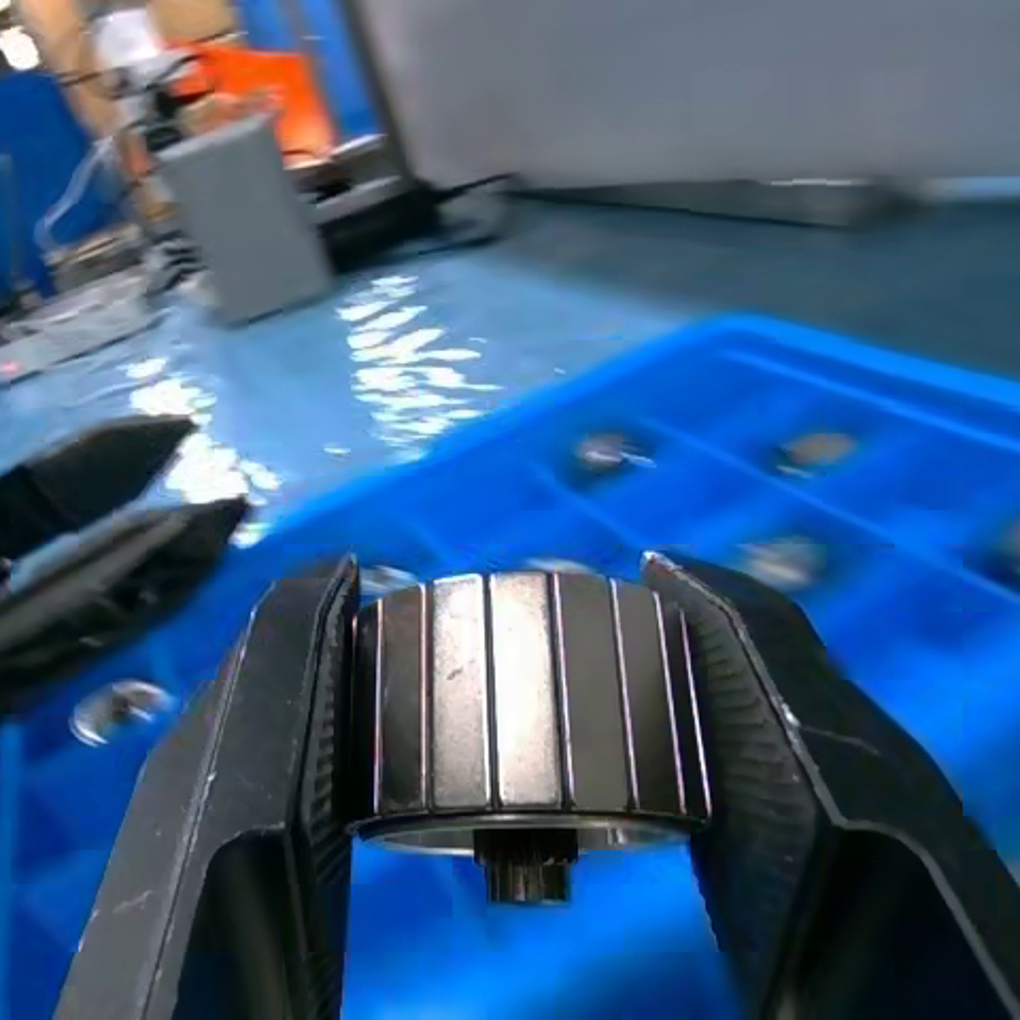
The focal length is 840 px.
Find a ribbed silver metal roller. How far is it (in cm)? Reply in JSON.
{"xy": [530, 727], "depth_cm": 7.3}
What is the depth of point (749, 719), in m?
0.069
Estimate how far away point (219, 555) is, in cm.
19.9
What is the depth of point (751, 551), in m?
0.260
